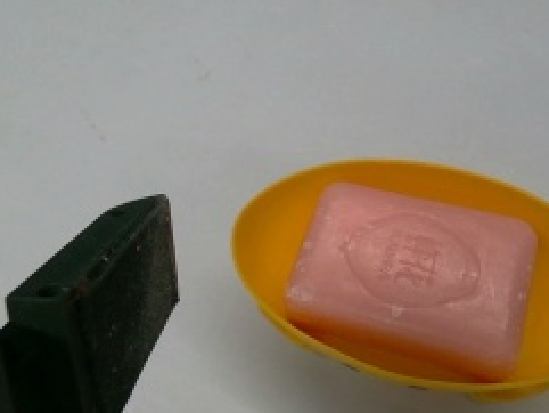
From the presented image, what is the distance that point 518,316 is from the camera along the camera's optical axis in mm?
145

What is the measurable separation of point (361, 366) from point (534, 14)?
24.4 cm

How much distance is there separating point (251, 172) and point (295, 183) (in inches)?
3.07

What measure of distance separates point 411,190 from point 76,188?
19.2 cm

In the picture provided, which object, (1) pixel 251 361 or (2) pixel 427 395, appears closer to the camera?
(2) pixel 427 395

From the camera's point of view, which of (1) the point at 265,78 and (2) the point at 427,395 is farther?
(1) the point at 265,78

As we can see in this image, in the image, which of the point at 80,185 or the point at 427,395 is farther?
the point at 80,185

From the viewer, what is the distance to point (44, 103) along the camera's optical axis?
33.2cm

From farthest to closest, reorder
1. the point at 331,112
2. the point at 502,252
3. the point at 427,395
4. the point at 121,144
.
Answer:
the point at 121,144 → the point at 331,112 → the point at 427,395 → the point at 502,252

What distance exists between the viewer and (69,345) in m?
0.068

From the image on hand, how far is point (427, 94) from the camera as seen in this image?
26.4cm

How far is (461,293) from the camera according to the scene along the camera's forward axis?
150mm

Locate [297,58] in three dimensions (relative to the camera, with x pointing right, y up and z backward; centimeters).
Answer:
(1.4, 9.0, -30.2)

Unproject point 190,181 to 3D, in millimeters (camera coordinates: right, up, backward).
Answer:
(-44, 13, -270)

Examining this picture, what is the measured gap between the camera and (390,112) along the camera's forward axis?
0.263m

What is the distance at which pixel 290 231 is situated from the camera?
0.191 m

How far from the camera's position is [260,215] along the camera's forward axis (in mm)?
187

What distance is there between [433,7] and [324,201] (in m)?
0.190

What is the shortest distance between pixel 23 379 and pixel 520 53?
0.921 ft

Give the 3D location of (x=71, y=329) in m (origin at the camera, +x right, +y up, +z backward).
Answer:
(-0.026, -0.016, -0.068)

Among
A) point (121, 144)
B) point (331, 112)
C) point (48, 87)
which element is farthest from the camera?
point (48, 87)

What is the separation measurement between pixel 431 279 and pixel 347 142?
0.395 ft

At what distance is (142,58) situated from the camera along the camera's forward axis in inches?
13.16
